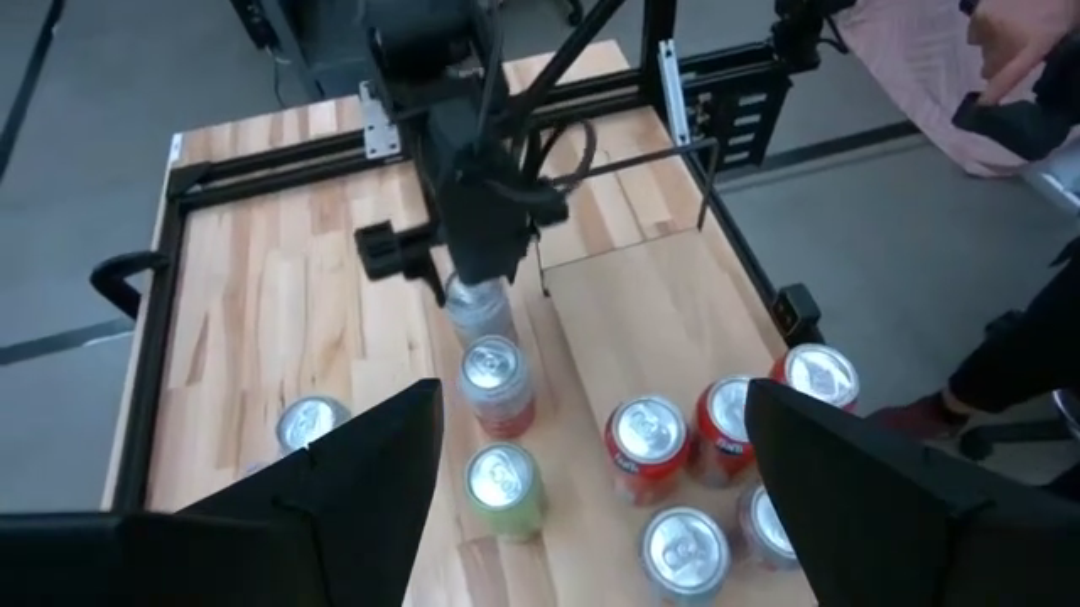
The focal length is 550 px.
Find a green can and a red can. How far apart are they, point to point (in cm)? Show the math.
Green can: pixel (503, 483), depth ≈ 43.6 cm
Red can: pixel (647, 440), depth ≈ 40.2 cm
Gap in the image plane ≈ 11.6 cm
Depth gap = 43.6 - 40.2 = 3.4 cm
Distance = sqrt(gap in the image plane^2 + depth gap^2) = sqrt(11.6^2 + 3.4^2) = 12.1 cm
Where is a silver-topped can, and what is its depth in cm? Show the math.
Position in the image: (493, 381)
Opposite edges: (468, 402), (529, 372)
Apparent size = sqrt((529 - 468)^2 + (402 - 372)^2) = 68 px
Actual size ≈ 6.2 cm
Distance from the camera = focal length * actual size / apparent size = 550 * 6.2 / 68 = 50.1 cm
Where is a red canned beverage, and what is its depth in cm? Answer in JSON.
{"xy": [815, 370], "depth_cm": 42.5}
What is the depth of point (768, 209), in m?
1.831
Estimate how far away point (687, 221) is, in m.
0.733
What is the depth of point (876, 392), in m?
1.438
